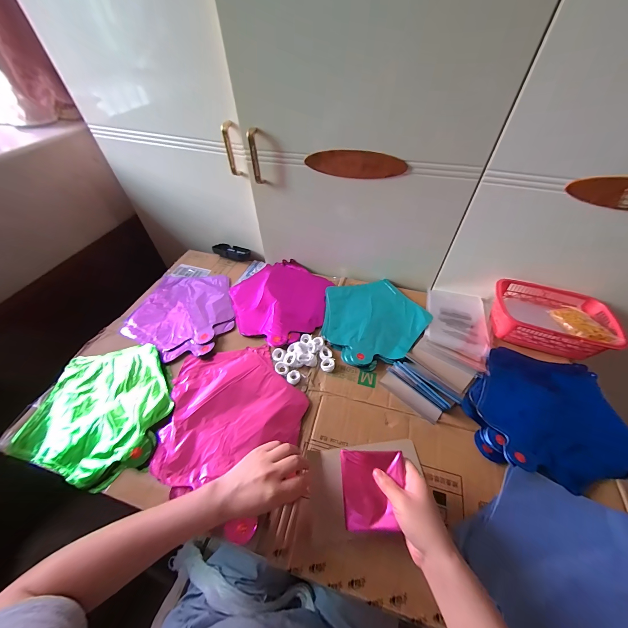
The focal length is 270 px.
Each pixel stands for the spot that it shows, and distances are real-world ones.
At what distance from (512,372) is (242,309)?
0.577m

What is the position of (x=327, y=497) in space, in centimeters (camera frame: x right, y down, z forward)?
(1.9, 26.6, 38.6)

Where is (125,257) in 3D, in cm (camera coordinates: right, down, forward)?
(-70.4, -21.3, 99.4)

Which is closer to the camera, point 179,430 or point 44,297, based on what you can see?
point 179,430

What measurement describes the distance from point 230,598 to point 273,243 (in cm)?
70.3

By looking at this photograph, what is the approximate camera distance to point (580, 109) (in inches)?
18.88

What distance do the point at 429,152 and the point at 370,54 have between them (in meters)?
0.234

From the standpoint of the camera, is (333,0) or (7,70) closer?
(333,0)

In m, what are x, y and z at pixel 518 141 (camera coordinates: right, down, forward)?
(0.425, -0.358, 0.554)

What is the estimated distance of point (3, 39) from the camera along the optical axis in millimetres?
776

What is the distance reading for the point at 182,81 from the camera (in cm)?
149.1

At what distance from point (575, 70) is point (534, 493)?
700 mm

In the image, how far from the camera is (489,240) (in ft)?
2.168

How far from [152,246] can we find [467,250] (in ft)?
3.584

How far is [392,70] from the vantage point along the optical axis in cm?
56.8

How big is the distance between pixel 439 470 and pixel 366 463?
0.435 ft

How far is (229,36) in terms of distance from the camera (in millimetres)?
445

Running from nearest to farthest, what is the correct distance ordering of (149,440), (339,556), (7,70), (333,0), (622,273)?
(339,556), (149,440), (333,0), (622,273), (7,70)

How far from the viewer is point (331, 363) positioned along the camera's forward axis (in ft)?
1.745

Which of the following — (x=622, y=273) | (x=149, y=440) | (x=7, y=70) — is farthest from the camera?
(x=7, y=70)

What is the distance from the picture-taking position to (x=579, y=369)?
518 mm

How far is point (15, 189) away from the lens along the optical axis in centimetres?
74.3
